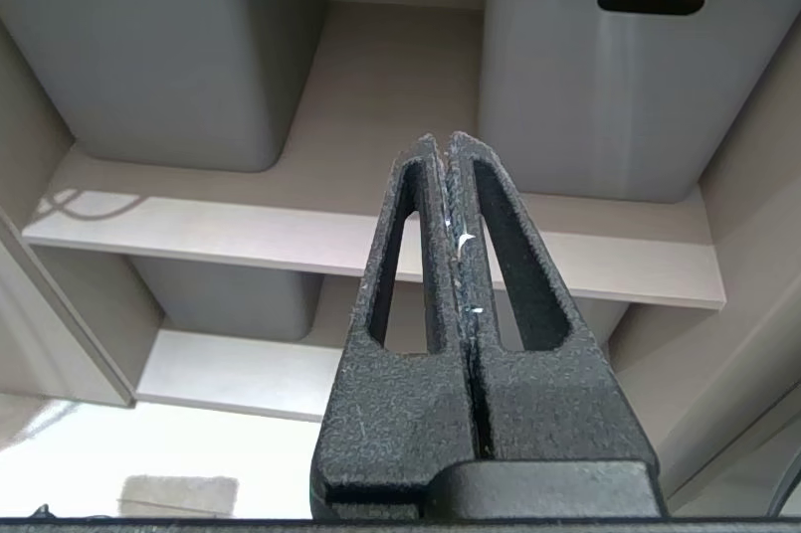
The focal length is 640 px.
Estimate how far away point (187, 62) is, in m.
0.589
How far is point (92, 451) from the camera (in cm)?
95.4
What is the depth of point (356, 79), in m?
0.821
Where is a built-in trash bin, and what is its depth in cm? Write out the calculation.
Location: (633, 34)
Edge pixels: (481, 65), (755, 81)
Apparent size = √((755 - 481)² + (81 - 65)²) = 274 px
True size ≈ 22.9 cm
Distance = focal length × true size / apparent size = 640 × 22.9 / 274 = 53.5 cm
